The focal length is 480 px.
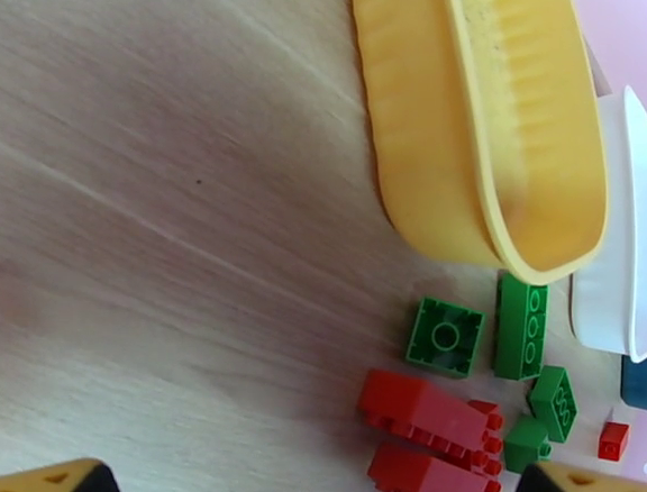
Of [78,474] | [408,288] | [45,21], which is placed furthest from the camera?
[408,288]

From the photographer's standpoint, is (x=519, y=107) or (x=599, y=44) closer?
(x=519, y=107)

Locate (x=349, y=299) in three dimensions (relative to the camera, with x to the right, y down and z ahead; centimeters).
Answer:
(1.1, 2.2, 20.0)

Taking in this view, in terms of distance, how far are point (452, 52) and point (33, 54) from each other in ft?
0.467

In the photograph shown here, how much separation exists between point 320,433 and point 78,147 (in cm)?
14.4

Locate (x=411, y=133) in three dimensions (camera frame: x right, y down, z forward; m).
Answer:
(0.035, -0.045, 0.182)

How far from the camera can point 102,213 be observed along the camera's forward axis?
0.136 meters

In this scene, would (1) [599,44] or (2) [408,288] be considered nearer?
(2) [408,288]

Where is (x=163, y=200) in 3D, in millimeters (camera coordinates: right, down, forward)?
(-52, -15, 149)

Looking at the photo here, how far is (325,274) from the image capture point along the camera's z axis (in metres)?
0.191

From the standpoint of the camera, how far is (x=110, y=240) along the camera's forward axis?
137 millimetres

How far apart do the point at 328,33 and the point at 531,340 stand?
21.6 cm

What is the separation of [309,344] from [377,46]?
12.8 cm

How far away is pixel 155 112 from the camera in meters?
0.147

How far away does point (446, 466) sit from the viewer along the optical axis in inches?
7.63

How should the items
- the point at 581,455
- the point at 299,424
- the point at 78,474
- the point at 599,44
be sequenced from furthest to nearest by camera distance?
the point at 599,44
the point at 581,455
the point at 299,424
the point at 78,474

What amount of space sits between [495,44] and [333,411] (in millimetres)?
254

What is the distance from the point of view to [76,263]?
130 millimetres

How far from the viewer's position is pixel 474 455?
0.231 meters

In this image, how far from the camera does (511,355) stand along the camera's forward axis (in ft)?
0.854

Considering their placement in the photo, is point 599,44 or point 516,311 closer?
point 516,311

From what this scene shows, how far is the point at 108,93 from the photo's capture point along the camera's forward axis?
0.136 metres

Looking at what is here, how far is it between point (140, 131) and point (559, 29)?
26.1 cm
